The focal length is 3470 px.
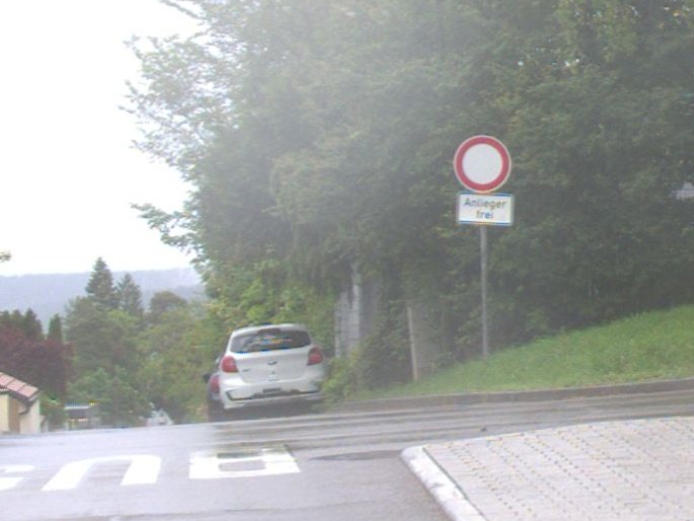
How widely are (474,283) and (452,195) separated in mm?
1707

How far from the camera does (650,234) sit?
40566mm

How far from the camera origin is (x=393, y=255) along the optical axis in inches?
1797

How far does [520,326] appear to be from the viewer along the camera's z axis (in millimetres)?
39621

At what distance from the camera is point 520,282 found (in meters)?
39.4

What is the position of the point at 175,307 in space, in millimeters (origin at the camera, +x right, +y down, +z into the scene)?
(-1773, 483, 36223)

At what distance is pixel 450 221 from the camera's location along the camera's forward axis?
40.4 meters

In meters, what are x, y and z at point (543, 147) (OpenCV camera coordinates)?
(2.05, -1.17, 36.19)

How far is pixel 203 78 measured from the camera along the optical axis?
210 feet

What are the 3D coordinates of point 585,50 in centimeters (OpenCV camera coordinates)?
(272, -239, 3966)

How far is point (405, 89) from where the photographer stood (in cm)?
4004

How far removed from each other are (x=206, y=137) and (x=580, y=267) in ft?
83.3

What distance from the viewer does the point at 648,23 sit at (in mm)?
36829

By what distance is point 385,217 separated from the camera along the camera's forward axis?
136 feet
